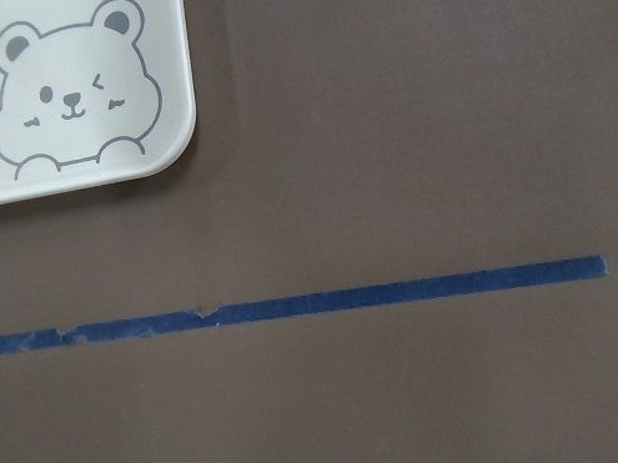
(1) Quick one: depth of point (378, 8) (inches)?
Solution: 11.3 inches
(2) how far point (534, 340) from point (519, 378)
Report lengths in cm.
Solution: 1.9 centimetres
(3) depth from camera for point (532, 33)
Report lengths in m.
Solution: 0.270 metres
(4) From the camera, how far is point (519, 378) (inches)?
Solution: 10.4 inches
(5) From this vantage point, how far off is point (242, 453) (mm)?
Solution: 292 millimetres
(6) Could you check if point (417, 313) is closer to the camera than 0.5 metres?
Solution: Yep
